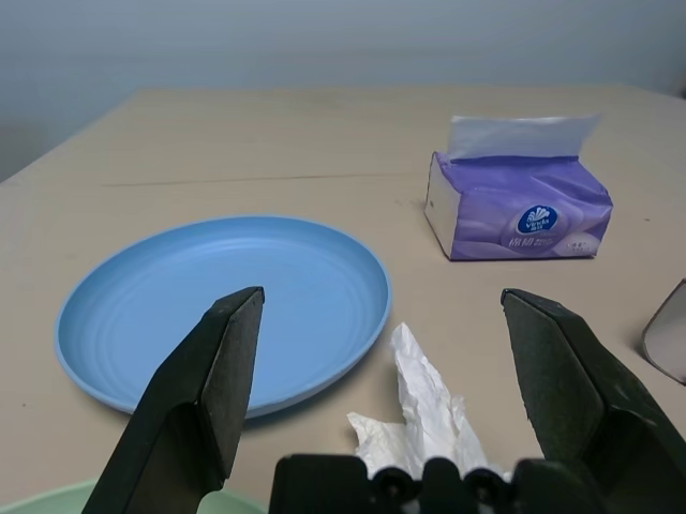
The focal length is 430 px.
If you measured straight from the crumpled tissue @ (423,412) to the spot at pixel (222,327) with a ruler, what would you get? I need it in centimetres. Best guess: 10.1 cm.
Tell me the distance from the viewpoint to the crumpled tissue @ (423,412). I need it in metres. The crumpled tissue @ (423,412) sits about 0.164 m away.
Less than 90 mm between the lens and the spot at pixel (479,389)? no
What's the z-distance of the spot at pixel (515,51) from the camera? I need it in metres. Roughly 1.150 m.
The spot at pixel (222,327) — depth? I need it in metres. It's about 0.095 m away.
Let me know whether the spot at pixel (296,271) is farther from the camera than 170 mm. yes
